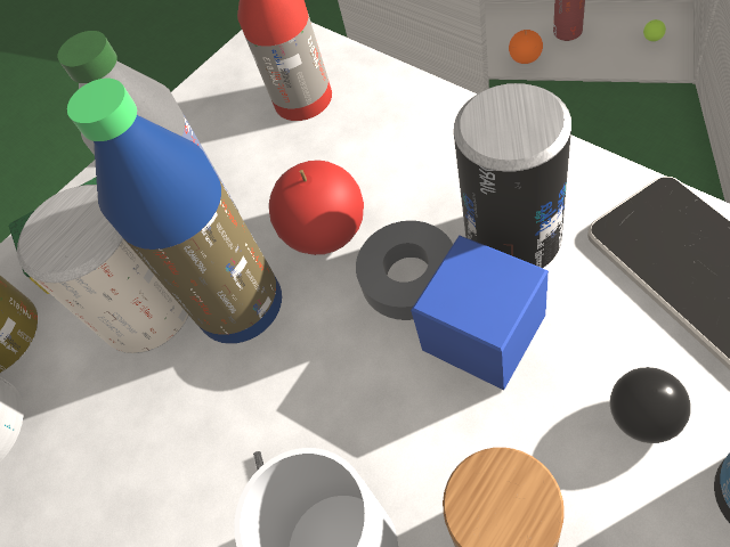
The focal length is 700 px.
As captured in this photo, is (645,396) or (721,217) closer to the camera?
(645,396)

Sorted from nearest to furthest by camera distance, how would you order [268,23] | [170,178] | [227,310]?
1. [170,178]
2. [227,310]
3. [268,23]

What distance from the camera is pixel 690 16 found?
144.7 centimetres

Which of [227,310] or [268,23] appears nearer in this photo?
[227,310]

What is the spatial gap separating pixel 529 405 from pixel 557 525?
0.385ft

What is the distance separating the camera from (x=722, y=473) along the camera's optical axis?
1.227 feet

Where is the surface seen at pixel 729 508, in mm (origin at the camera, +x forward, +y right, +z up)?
(370, 193, -125)

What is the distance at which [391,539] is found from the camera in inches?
15.10

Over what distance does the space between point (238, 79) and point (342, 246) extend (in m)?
0.23

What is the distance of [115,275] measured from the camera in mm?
433

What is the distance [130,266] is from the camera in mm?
439

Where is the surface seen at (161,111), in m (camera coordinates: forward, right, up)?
(0.439, -0.128, 0.102)

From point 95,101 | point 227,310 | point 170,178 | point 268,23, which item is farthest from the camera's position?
point 268,23

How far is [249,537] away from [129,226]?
0.572 feet

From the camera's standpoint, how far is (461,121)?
0.40 meters

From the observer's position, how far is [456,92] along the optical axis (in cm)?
58.3

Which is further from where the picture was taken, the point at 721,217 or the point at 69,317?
the point at 69,317

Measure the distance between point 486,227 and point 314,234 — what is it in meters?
0.12

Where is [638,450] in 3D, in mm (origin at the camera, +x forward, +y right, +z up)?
(408, 159, -103)

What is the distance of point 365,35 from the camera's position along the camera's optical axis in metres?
1.40

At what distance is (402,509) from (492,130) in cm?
22.8

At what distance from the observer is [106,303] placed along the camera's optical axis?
44.5 cm

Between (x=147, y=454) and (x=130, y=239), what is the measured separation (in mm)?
158
